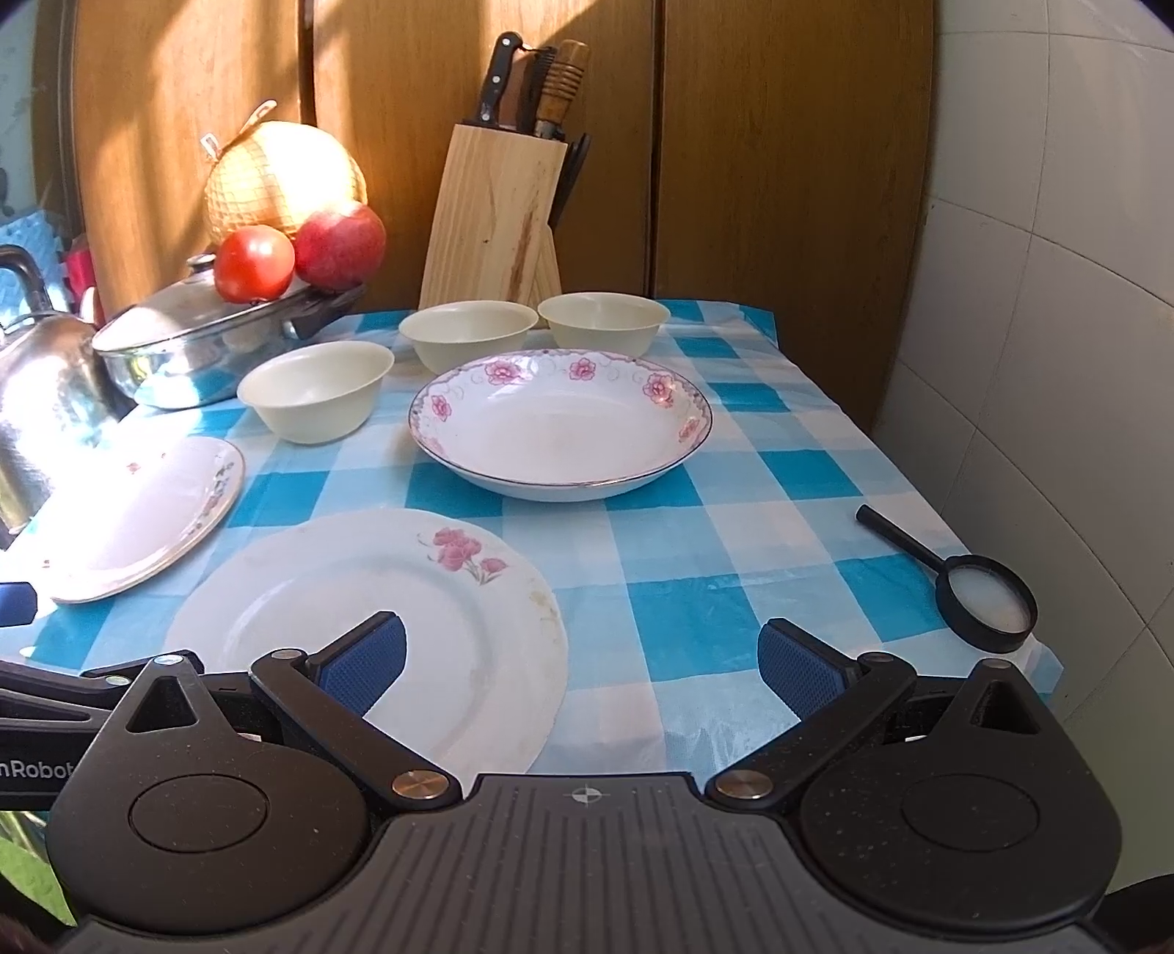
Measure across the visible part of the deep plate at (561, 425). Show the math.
Actual size ~ 17.5 cm
Edges: (409, 425), (712, 425)
Size in pixels = 712 - 409 = 303 px
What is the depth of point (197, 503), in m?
0.279
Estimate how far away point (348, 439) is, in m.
0.358
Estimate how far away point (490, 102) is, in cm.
42.8
